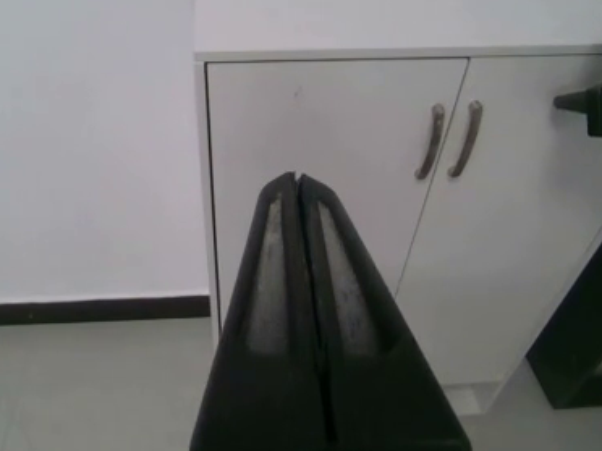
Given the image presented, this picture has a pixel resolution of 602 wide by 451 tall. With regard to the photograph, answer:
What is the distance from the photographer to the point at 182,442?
40.62 inches

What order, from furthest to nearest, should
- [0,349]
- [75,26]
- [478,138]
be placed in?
[0,349] > [75,26] > [478,138]

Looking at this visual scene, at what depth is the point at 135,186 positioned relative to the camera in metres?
0.928

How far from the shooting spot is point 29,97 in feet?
2.549

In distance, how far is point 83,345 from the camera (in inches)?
44.83

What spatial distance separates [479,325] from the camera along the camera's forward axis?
875 mm

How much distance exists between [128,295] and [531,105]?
0.885 m

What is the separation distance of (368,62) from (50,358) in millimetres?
974

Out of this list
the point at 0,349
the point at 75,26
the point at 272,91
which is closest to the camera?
the point at 272,91

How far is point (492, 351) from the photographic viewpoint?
37.09 inches

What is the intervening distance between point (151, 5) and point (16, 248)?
1.875ft

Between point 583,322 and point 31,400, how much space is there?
1.099 m

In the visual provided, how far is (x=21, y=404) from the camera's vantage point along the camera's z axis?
1.042 metres

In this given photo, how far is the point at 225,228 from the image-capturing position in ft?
1.999

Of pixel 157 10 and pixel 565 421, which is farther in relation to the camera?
pixel 565 421

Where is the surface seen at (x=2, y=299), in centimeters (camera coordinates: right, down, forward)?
(-64.9, 16.2, 109.2)

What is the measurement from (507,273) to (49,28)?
74.0 centimetres

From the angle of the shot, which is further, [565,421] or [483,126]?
[565,421]

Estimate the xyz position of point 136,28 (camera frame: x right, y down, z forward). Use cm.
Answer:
(-23.6, -28.3, 73.0)

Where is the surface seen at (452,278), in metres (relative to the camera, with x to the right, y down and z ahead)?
(0.213, 0.075, 0.774)

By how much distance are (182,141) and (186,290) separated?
40.6 cm

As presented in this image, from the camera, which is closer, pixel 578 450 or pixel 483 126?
pixel 483 126

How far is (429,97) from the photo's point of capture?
54.0 centimetres
